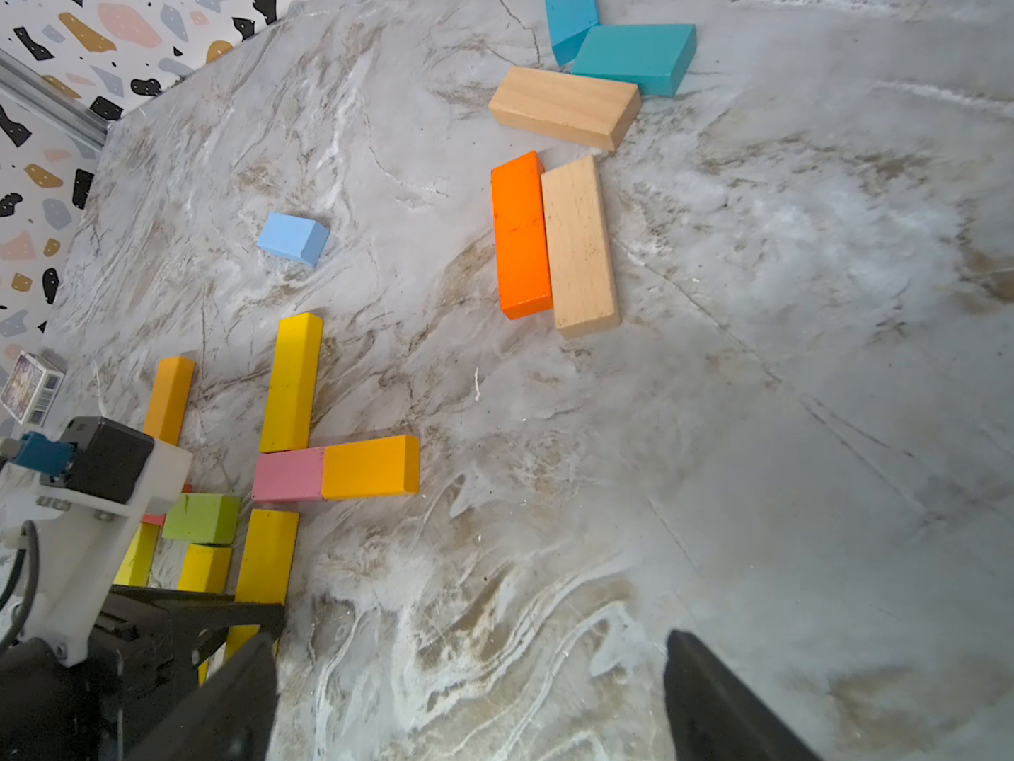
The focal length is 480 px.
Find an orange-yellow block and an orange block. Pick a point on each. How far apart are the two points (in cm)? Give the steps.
Orange-yellow block: pixel (366, 468), depth ~ 26.7 cm
Orange block: pixel (517, 197), depth ~ 26.9 cm
Gap in the image plane ~ 16.6 cm
Depth gap = 26.9 - 26.7 = 0.2 cm
Total distance = sqrt(gap in the image plane**2 + depth gap**2) = sqrt(16.6**2 + 0.2**2) = 16.6 cm
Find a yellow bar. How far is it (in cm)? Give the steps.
Pixel: (286, 424)
Edge pixels: (283, 450), (301, 314)
Apparent span = sqrt((301 - 283)**2 + (450 - 314)**2) = 137 px
Real span ~ 8.8 cm
Distance from the camera = focal length * real span / apparent span = 480 * 8.8 / 137 = 30.8 cm
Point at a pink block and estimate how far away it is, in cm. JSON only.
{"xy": [286, 471], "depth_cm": 29.7}
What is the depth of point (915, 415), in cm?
17.3
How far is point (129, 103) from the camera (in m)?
0.672
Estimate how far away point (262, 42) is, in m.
0.508
